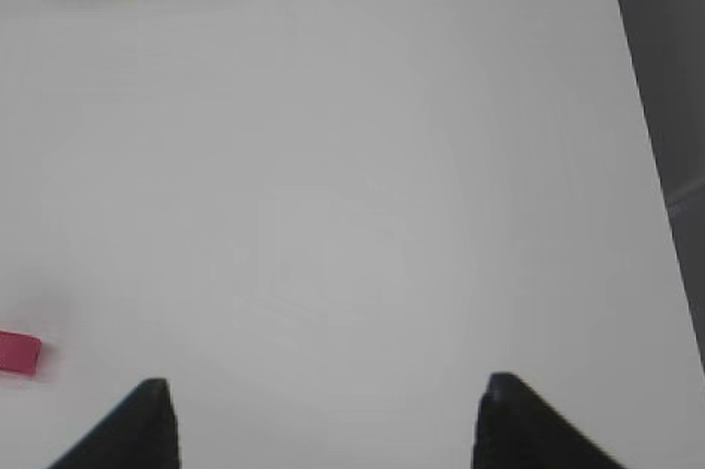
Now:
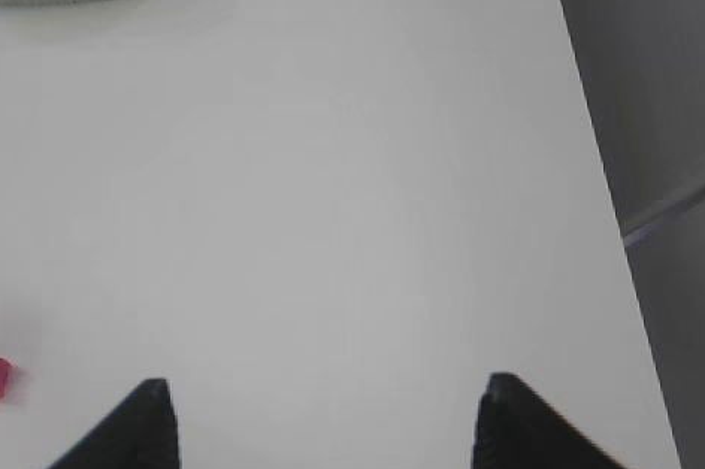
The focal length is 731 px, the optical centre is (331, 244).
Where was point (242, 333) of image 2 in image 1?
[275, 313]
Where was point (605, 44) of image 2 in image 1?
[652, 9]
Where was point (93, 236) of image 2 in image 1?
[123, 211]
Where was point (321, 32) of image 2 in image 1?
out of view
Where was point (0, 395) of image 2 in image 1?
[31, 372]
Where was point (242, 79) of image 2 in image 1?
[275, 48]
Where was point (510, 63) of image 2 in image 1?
[555, 31]
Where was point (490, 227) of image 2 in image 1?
[531, 205]
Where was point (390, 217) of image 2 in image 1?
[427, 194]
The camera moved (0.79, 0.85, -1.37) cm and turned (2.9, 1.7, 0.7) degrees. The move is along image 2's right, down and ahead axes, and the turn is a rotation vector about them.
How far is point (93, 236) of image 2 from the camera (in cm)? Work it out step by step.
Match in image 1: (123, 211)
Lens distortion: small
Corrected for the turn = (123, 211) rotated by (-2.9, -1.7, -0.7) degrees = (99, 251)
Disparity in y = 251 − 236 = 15 px
Pixels from centre = 251 − 244 = 7 px
Depth = (focal length × move down − pixels from centre × move ahead) ÷ disparity = (731 × 0.85 − 7 × (-1.37)) ÷ 15 = (621.35 − (-9.59)) ÷ 15 = 630.94 ÷ 15 = 42.1 cm
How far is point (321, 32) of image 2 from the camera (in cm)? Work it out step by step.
Match in image 1: out of view, so can't triangulate
Depth ≈ 50.7 cm
